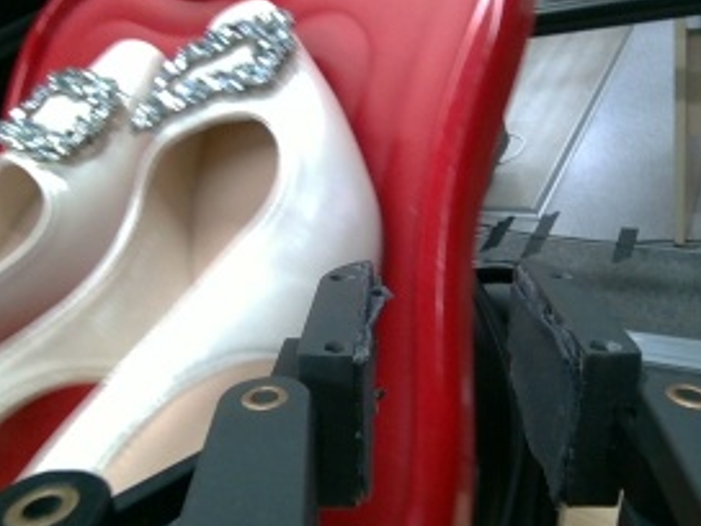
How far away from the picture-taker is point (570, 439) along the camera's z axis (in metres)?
0.077

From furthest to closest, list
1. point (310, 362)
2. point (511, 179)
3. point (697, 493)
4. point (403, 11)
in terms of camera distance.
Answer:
1. point (511, 179)
2. point (403, 11)
3. point (310, 362)
4. point (697, 493)

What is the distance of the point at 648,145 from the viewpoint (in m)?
1.832

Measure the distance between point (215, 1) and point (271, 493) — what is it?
252 millimetres

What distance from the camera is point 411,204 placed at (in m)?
0.173

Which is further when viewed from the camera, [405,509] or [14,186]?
[14,186]

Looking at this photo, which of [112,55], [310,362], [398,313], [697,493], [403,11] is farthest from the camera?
[112,55]

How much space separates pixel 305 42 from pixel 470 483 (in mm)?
173

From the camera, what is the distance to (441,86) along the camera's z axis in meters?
0.178

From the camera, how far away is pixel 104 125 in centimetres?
21.5

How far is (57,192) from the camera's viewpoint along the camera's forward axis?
20.9 cm

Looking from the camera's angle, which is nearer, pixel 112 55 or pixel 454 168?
pixel 454 168

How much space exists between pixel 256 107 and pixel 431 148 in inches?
2.21

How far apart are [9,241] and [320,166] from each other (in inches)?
6.79

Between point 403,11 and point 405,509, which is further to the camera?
point 403,11

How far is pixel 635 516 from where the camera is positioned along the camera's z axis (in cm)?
6.9

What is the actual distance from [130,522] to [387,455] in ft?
0.308

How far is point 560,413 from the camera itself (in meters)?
0.081

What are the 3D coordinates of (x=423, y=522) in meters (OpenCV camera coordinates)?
(0.018, 0.064, 0.135)

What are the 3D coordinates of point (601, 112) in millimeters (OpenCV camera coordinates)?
(971, -583, 2097)

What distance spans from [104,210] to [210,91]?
0.214 ft

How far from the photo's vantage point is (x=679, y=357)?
3.941 feet

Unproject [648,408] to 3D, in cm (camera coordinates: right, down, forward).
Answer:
(3.8, 1.9, 6.7)
